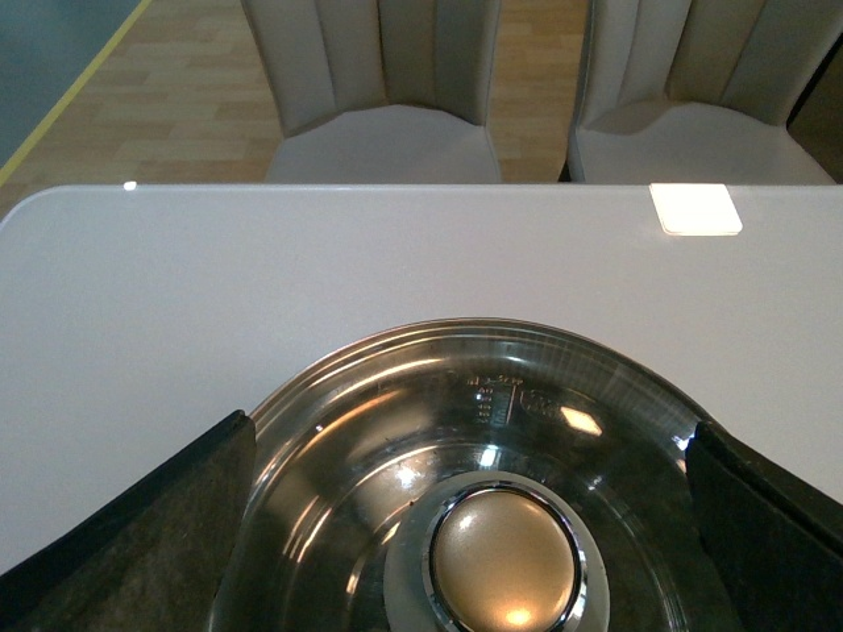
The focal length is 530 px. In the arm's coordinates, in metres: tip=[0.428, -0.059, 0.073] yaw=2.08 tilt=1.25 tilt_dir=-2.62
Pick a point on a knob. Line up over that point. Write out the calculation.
Knob: pixel (507, 560)
Spot straight below the gripper: (452, 542)
Error right in the picture ~ 0.015 m
Error up in the picture ~ -0.005 m
Picture right, in the arm's axes = (cos(yaw), sin(yaw)) = (cos(2.08), sin(2.08)) = (-0.487, 0.873)
Picture up, in the arm's axes = (-sin(yaw), cos(yaw)) = (-0.873, -0.487)
Move = error right * picture right + error up * picture up = 0.015 * (-0.487, 0.873) + (-0.005) * (-0.873, -0.487) = (-0.003, 0.016) m
Goal = tip + move = (0.428, -0.059) + (-0.003, 0.016) = (0.425, -0.043) m
Distance to move = sqrt((-0.003)**2 + 0.016**2) = 0.016 m
Lined up already (within 0.02 m)? 0.016 < 0.02, so yes
